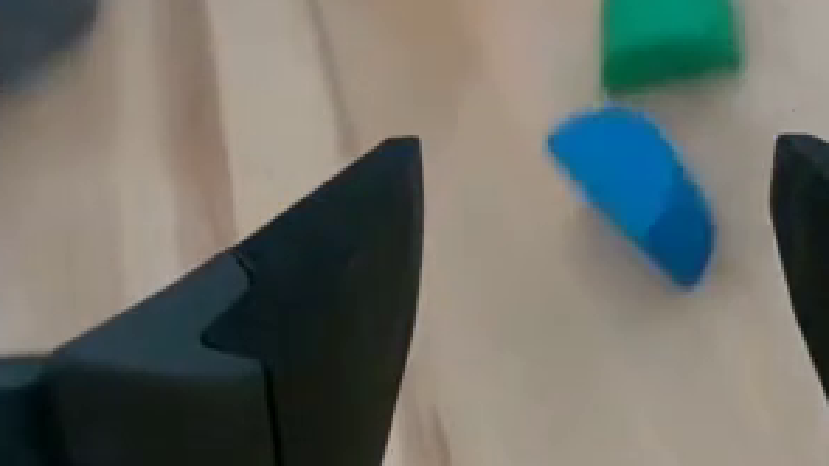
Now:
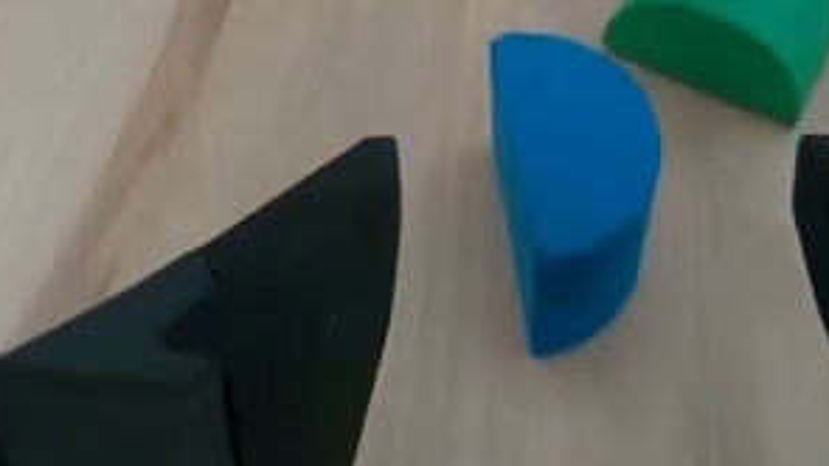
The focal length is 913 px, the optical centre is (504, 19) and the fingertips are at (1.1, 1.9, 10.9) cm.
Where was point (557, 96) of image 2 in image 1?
[600, 149]
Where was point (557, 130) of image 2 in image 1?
[612, 167]
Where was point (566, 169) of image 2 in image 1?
[629, 184]
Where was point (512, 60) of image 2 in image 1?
[565, 146]
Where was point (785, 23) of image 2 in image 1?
[697, 15]
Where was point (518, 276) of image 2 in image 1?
[647, 256]
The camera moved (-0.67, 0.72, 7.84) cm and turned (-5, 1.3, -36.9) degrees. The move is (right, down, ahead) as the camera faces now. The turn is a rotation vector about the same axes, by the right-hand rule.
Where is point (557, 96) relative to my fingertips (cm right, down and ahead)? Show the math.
Same point in image 1: (600, 149)
Lens distortion: small
Without the rotation = (600, 149) rotated by (5, -1.3, 36.9) degrees = (508, 98)
Parallax in x = 508 - 557 = -49 px
Pixels from centre = 508 - 504 = 4 px
Depth = (focal length * move right - pixels from centre * move ahead) / parallax = (913 * (-0.67) - 4 * 7.84) / (-49) = (-611.71 - 31.36) / (-49) = -643.07 / (-49) = 13.1 cm
Right of the camera = (x - centre x) * depth / focal length = (557 - 504) * 13.1 / 913 = 0.8 cm
Down from the camera = (y - centre y) * depth / focal length = (96 - 19) * 13.1 / 913 = 1.1 cm
From the fingertips = (right, down, depth) - fingertips = (0.8, 1.1, 13.1) - (1.1, 1.9, 10.9) = (-0.3, -0.8, 2.2) cm
Between the fingers? no
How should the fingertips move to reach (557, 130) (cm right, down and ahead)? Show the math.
Same point in image 1: (612, 167)
Lens distortion: small
Without the rotation = (612, 167) rotated by (5, -1.3, 36.9) degrees = (507, 119)
Parallax in x = 507 - 557 = -50 px
Pixels from centre = 507 - 504 = 3 px
Depth = (focal length * move right - pixels from centre * move ahead) / parallax = (913 * (-0.67) - 3 * 7.84) / (-50) = (-611.71 - 23.52) / (-50) = -635.23 / (-50) = 12.7 cm
Right of the camera = (x - centre x) * depth / focal length = (557 - 504) * 12.7 / 913 = 0.7 cm
Down from the camera = (y - centre y) * depth / focal length = (130 - 19) * 12.7 / 913 = 1.5 cm
From the fingertips = (right, down, depth) - fingertips = (0.7, 1.5, 12.7) - (1.1, 1.9, 10.9) = (-0.4, -0.4, 1.8) cm
Between the fingers? no
